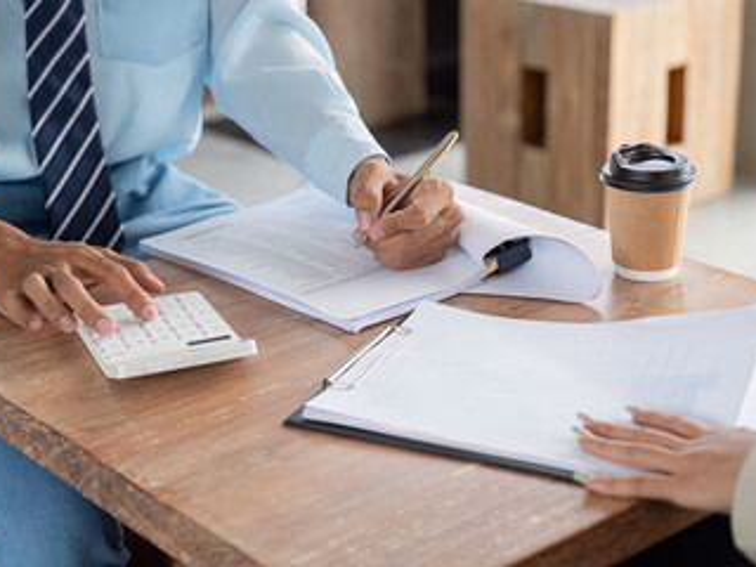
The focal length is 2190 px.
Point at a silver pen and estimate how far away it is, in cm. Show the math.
Position in the image: (416, 178)
Opposite edges: (355, 246), (457, 133)
Span in the image = √((457 - 355)² + (246 - 133)²) = 152 px
Physical span ≈ 12.6 cm
Distance = focal length × physical span / span in the image = 2190 × 12.6 / 152 = 181.5 cm
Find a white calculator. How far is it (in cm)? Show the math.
Position in the image: (166, 339)
Opposite edges: (86, 346), (253, 341)
Span in the image = √((253 - 86)² + (346 - 341)²) = 167 px
Physical span ≈ 12.4 cm
Distance = focal length × physical span / span in the image = 2190 × 12.4 / 167 = 162.6 cm
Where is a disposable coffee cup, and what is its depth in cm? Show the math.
Position in the image: (646, 209)
Opposite edges: (646, 279), (648, 145)
Span in the image = √((648 - 646)² + (279 - 145)²) = 134 px
Physical span ≈ 10.7 cm
Distance = focal length × physical span / span in the image = 2190 × 10.7 / 134 = 174.9 cm
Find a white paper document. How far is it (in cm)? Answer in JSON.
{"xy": [549, 379], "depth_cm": 156.9}
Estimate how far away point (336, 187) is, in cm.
191.9
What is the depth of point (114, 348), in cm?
161.6
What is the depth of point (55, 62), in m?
1.981
